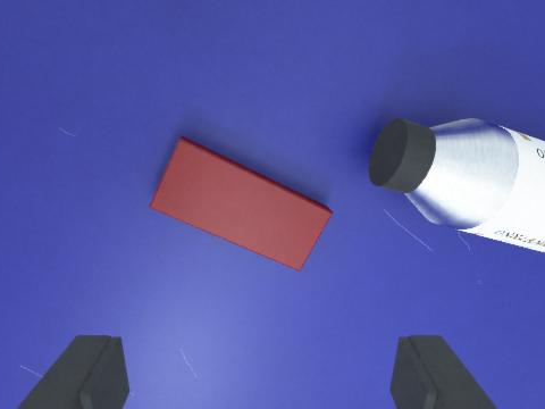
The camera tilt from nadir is 17°.
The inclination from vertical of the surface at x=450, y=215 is 35°.
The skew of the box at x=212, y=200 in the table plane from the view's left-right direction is 27°.
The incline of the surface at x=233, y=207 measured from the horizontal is 0°.
